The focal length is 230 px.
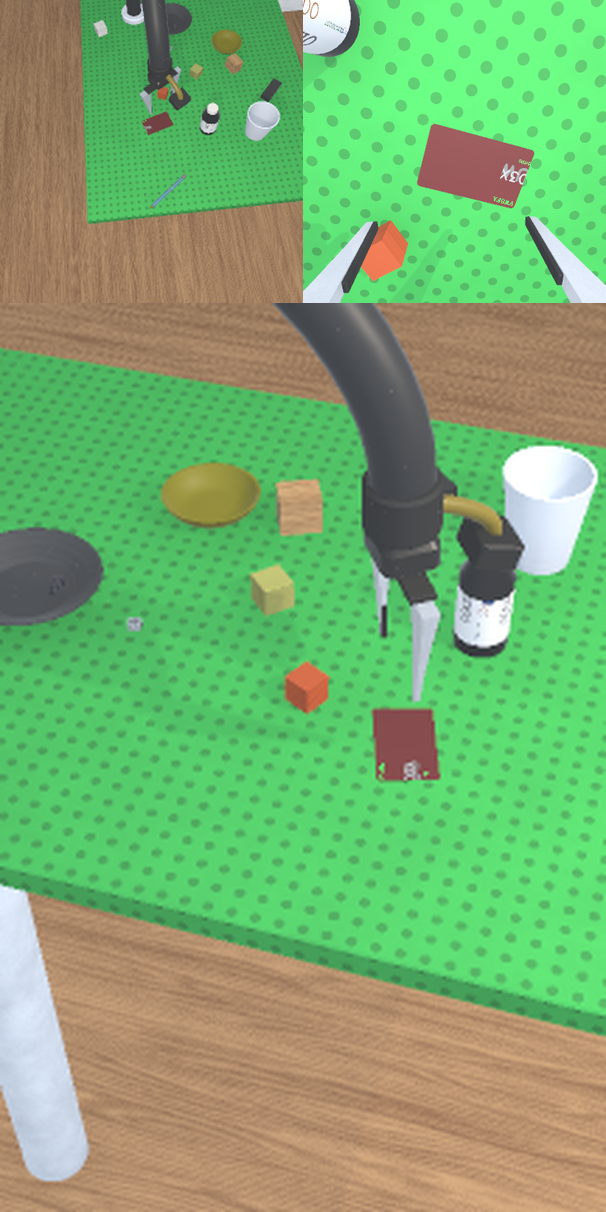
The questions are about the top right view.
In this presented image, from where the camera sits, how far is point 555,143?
183 millimetres

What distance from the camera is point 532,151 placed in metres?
0.18

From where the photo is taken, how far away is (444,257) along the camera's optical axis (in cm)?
21.0

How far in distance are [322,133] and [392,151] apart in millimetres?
56

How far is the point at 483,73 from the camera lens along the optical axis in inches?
6.62

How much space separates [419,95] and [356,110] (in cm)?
5.0

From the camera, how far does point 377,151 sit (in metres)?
0.18

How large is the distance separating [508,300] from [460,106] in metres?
0.19

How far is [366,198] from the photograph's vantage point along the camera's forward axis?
0.19 meters

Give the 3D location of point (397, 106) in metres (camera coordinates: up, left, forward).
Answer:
(0.035, 0.044, 0.174)

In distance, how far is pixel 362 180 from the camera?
0.19m

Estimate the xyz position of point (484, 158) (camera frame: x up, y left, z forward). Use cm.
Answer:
(-0.5, -2.5, 18.5)

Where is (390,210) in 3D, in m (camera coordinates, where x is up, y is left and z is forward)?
(-0.051, 0.056, 0.197)

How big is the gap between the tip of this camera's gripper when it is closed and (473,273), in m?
0.13

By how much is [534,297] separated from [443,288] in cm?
9.1

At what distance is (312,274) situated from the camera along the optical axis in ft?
0.70

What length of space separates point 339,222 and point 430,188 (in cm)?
8.6

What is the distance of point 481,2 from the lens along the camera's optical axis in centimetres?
15.6

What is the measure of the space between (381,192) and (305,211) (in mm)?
69
